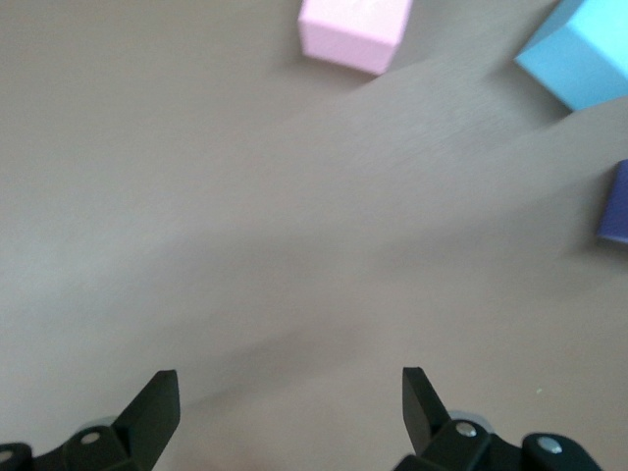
> To pan the camera from the pink block at pixel <354, 33> toward the light blue block at pixel <576, 54>, which way should it not turn, right or left?
Left.
> If the light blue block at pixel <576, 54> gets towed away from the middle of the image, which side goes first, left or right?
Right.
